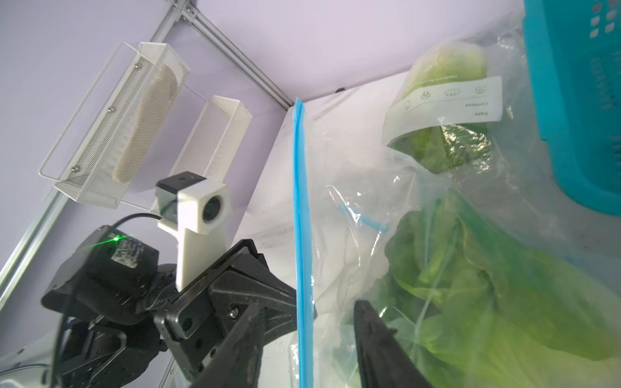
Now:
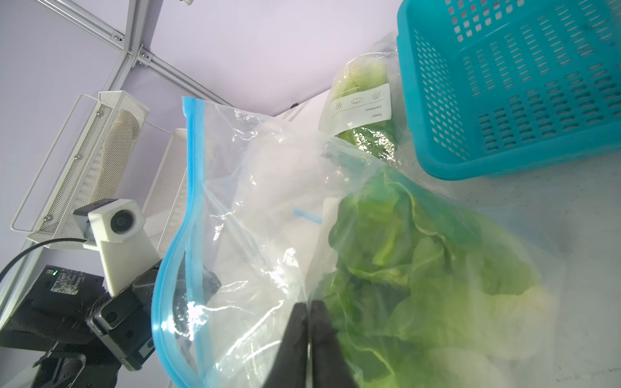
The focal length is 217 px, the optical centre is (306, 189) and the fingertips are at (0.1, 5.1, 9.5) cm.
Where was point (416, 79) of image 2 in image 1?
[558, 79]
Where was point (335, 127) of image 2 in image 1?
[419, 120]
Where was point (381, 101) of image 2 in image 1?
[488, 97]
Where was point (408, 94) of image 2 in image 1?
[542, 95]
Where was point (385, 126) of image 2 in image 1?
[490, 129]
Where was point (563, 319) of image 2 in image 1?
out of view
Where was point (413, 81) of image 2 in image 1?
[552, 80]
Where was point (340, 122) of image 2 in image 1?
[426, 115]
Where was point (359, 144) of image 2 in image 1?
[447, 145]
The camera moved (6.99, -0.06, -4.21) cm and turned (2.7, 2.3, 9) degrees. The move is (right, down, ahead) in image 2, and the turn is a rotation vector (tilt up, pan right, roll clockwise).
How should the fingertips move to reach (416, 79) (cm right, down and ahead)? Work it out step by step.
Same point in image 1: (558, 79)
Lens distortion: small
Without the rotation = (558, 79) rotated by (-2.7, -2.3, -9) degrees = (515, 61)
Parallax in x = 515 - 416 = 99 px
Pixels from centre = 515 - 306 = 209 px
Depth = (focal length × move right - pixels from centre × move ahead) / parallax = (217 × 6.99 - 209 × (-4.21)) / 99 = (1516.83 - (-879.89)) / 99 = 2396.72 / 99 = 24.2 cm
Right of the camera ≈ 12.3 cm
Down from the camera ≈ -11.4 cm
Offset = (right, down, depth) - fingertips = (12.3, -11.4, 24.2) - (0.1, 5.1, 9.5) = (12.2, -16.5, 14.7) cm
Between the fingers? no
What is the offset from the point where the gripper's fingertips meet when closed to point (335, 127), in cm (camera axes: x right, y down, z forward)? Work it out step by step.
Same point in image 1: (419, 120)
Lens distortion: small
Without the rotation = (419, 120) rotated by (-2.7, -2.3, -9) degrees = (396, 117)
Parallax in x = 396 - 335 = 61 px
Pixels from centre = 396 - 306 = 90 px
Depth = (focal length × move right - pixels from centre × move ahead) / parallax = (217 × 6.99 - 90 × (-4.21)) / 61 = (1516.83 - (-378.9)) / 61 = 1895.73 / 61 = 31.1 cm
Right of the camera ≈ 4.2 cm
Down from the camera ≈ -8.3 cm
Offset = (right, down, depth) - fingertips = (4.2, -8.3, 31.1) - (0.1, 5.1, 9.5) = (4.1, -13.4, 21.6) cm
Between the fingers? no
